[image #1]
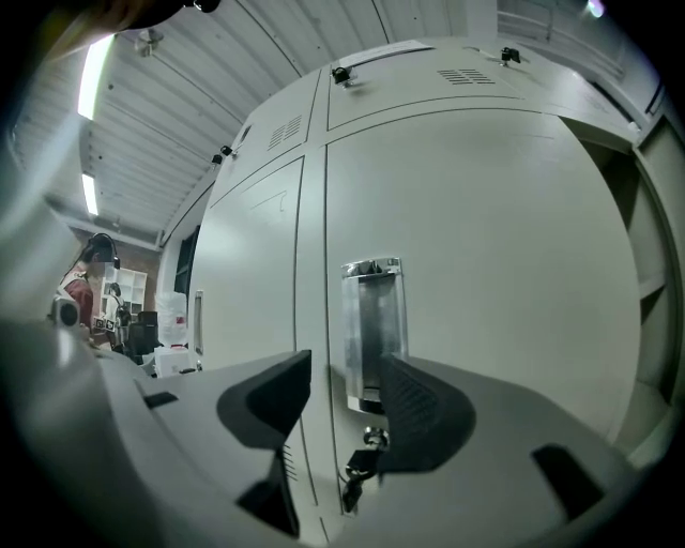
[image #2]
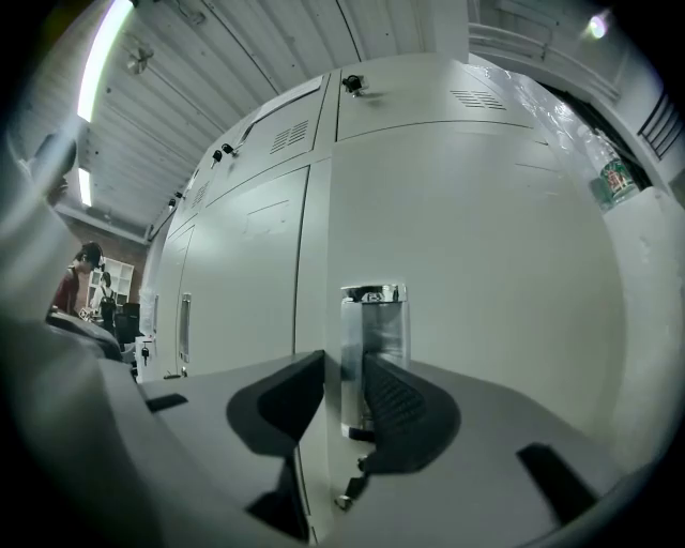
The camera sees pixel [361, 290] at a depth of 11.8 centimetres.
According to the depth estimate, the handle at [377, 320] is 11.1 centimetres from the camera.
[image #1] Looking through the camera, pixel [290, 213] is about 15.4 centimetres away.
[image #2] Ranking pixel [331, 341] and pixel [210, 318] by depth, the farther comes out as pixel [210, 318].
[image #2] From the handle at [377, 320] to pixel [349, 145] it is 18.6 centimetres.
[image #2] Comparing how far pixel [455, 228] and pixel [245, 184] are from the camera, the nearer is pixel [455, 228].
